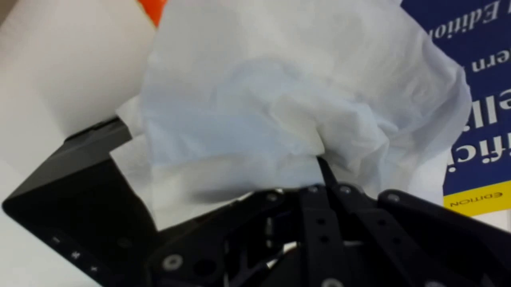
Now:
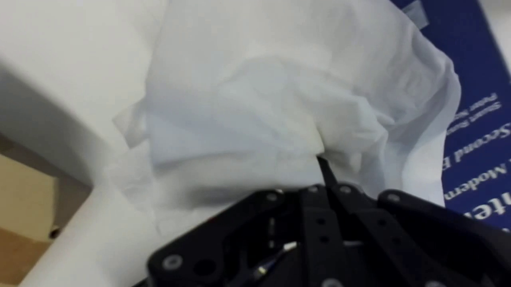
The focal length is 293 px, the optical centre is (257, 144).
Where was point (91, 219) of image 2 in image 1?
[35, 30]
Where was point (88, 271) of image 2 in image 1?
[34, 102]
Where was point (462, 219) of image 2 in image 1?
on the gripper
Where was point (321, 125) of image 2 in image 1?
moved
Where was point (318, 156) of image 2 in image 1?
moved
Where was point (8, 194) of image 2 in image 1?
out of view
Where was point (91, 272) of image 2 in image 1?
[37, 104]
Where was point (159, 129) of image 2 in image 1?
moved
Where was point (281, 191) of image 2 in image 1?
moved
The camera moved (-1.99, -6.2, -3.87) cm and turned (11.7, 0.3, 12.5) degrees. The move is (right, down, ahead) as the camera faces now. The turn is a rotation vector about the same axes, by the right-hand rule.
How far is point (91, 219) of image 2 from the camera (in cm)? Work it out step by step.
Match in image 1: (35, 30)
Lens distortion: small
With the camera's turn undone = (35, 30) rotated by (-11.7, -0.3, -12.5) degrees = (29, 142)
Disparity in y = 142 - 219 = -77 px
Pixels from centre = 142 - 144 = -2 px
Depth = (focal length × move down - pixels from centre × move ahead) / disparity = (293 × (-6.2) - (-2) × (-3.87)) / (-77) = (-1816.6 - 7.74) / (-77) = -1824.34 / (-77) = 23.7 cm
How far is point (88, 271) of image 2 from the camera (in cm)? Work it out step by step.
Match in image 1: (34, 102)
Lens distortion: small
With the camera's turn undone = (34, 102) rotated by (-11.7, -0.3, -12.5) degrees = (32, 212)
Disparity in y = 212 - 271 = -59 px
Pixels from centre = 212 - 144 = 68 px
Depth = (focal length × move down - pixels from centre × move ahead) / disparity = (293 × (-6.2) - 68 × (-3.87)) / (-59) = (-1816.6 - (-263.16)) / (-59) = -1553.44 / (-59) = 26.3 cm
